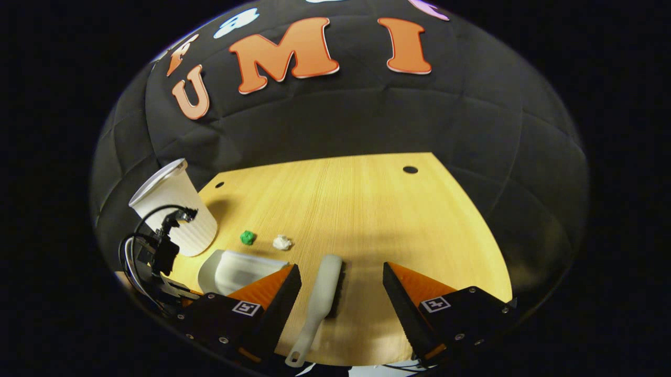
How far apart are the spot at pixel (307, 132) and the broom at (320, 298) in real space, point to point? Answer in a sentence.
They're about 55.1 cm apart.
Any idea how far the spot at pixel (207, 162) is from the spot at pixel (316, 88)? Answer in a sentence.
My estimate is 61.7 cm.
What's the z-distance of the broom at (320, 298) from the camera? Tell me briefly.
Roughly 19.8 cm from the viewpoint.
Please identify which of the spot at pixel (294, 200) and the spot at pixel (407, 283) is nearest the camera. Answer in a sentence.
It's the spot at pixel (407, 283).
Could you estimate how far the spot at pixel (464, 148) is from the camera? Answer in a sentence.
It's 55.2 cm away.
